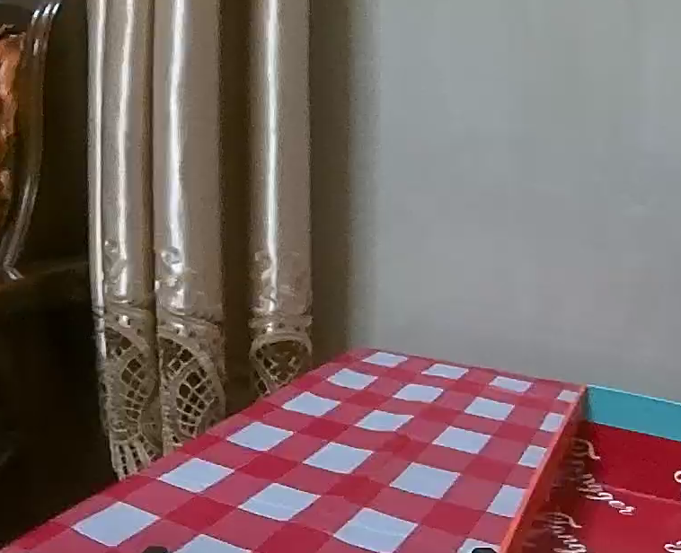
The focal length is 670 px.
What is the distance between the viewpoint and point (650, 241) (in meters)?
0.537

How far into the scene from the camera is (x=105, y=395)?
0.622m

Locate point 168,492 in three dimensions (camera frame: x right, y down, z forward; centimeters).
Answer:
(-9.2, 11.4, 33.8)

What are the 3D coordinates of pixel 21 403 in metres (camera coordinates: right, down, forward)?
(-0.333, 0.123, 0.636)

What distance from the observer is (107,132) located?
0.584 metres

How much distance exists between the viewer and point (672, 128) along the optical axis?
1.693 ft

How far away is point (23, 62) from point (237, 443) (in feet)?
1.698

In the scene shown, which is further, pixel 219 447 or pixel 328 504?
pixel 219 447

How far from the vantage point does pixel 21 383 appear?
2.081ft

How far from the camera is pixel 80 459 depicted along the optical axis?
68.4 cm

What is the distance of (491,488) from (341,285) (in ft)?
1.172

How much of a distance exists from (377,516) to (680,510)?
0.171 meters

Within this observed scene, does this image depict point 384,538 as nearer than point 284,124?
Yes

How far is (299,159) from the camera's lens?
60.7 centimetres

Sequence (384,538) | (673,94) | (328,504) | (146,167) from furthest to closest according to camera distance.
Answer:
1. (146,167)
2. (673,94)
3. (328,504)
4. (384,538)

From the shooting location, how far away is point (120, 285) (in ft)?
1.929

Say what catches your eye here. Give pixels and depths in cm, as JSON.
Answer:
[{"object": "table", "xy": [322, 498], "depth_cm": 33.7}]

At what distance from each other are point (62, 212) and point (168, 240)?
0.605 feet
